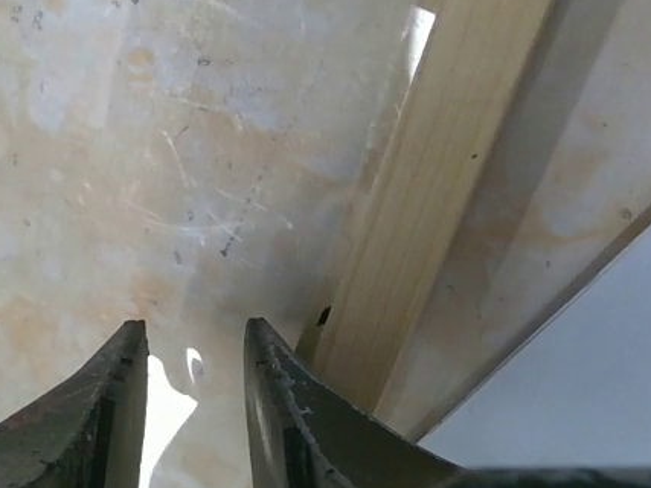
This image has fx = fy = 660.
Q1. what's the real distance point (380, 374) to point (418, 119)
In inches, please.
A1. about 1.9 inches

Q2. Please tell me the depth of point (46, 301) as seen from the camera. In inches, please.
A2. about 6.9 inches

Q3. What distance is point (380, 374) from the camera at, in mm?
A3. about 128 millimetres

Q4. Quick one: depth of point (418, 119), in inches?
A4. about 4.4 inches

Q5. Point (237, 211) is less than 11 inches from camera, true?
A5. yep

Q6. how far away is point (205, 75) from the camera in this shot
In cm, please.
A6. about 14.0 centimetres

